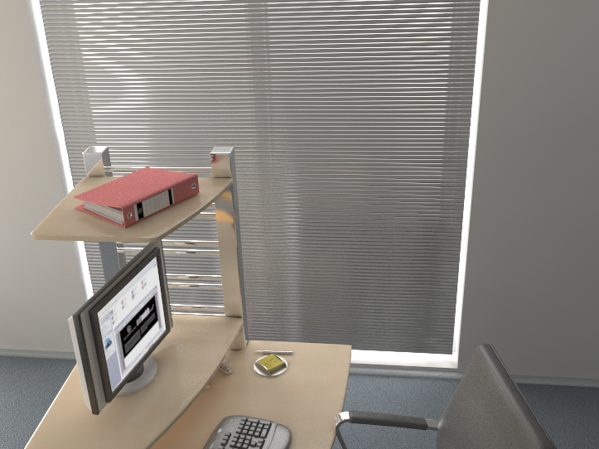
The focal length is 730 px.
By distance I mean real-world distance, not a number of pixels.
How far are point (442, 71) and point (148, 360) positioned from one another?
1775 mm

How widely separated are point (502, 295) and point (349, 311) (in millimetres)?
772

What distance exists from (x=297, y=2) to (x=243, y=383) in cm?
164

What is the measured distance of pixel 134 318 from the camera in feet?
7.89

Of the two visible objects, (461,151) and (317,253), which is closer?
(461,151)

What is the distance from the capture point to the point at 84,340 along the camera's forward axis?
7.08 ft

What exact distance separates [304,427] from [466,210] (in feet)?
5.15

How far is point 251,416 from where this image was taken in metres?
2.56

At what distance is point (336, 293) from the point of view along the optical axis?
383 centimetres

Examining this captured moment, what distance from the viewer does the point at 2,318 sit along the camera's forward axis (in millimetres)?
4065

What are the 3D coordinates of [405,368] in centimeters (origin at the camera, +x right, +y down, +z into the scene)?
(56, 76, 391)

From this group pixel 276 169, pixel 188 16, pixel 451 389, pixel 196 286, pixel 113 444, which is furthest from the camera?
pixel 451 389

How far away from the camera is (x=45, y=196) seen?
3684 mm

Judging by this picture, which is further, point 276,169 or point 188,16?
point 276,169

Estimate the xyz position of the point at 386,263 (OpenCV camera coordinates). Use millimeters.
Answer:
(436, 199, 3723)

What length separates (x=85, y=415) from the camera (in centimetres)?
234

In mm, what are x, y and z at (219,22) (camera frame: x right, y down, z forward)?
(-355, -897, 3273)

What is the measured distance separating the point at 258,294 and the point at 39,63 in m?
1.58

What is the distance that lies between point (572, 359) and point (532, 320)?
12.2 inches

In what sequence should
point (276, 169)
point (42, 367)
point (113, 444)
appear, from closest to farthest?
point (113, 444) < point (276, 169) < point (42, 367)

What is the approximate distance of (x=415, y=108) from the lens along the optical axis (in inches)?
132

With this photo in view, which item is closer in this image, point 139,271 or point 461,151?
point 139,271

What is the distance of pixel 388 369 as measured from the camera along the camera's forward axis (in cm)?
391
